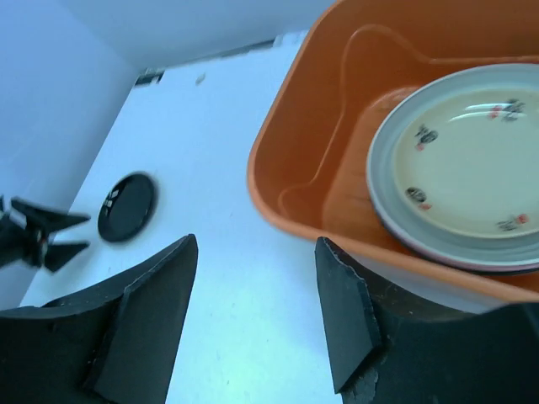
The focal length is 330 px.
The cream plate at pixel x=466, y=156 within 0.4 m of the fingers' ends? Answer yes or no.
Yes.

